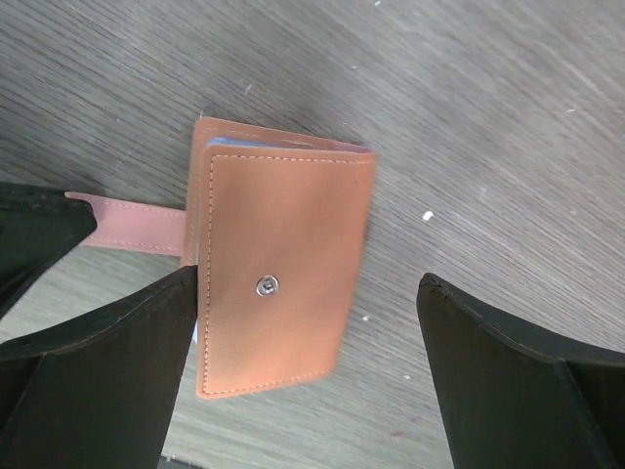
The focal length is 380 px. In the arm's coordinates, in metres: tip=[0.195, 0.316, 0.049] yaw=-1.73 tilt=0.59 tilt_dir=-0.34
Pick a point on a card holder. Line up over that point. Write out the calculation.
Card holder: at (271, 225)
Spot straight below the gripper: (305, 274)
Gap right in the image ≈ -0.013 m
Gap up in the image ≈ 0.022 m
Image right, in the arm's axes = (cos(yaw), sin(yaw)) = (cos(-1.73), sin(-1.73)) = (-0.159, -0.987)
Image up, in the arm's axes = (-sin(yaw), cos(yaw)) = (0.987, -0.159)
Move = gap right × image right + gap up × image up = -0.013 × (-0.159, -0.987) + 0.022 × (0.987, -0.159) = (0.024, 0.009) m
Target = tip + move = (0.195, 0.316) + (0.024, 0.009) = (0.219, 0.325) m
Length of the move = √(0.024² + 0.009²) = 0.026 m
Lined up before the move (within 0.02 m)? 0.026 ≥ 0.02, so no
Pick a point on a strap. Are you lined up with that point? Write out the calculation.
Strap: at (129, 225)
Spot straight below the gripper: (305, 274)
Gap right in the image ≈ -0.075 m
Gap up in the image ≈ 0.015 m
Image right, in the arm's axes = (cos(yaw), sin(yaw)) = (cos(-1.73), sin(-1.73)) = (-0.159, -0.987)
Image up, in the arm's axes = (-sin(yaw), cos(yaw)) = (0.987, -0.159)
Move = gap right × image right + gap up × image up = -0.075 × (-0.159, -0.987) + 0.015 × (0.987, -0.159) = (0.027, 0.072) m
Target = tip + move = (0.195, 0.316) + (0.027, 0.072) = (0.222, 0.388) m
Length of the move = √(0.027² + 0.072²) = 0.077 m
Lined up (within 0.02 m)? 0.077 ≥ 0.02, so no
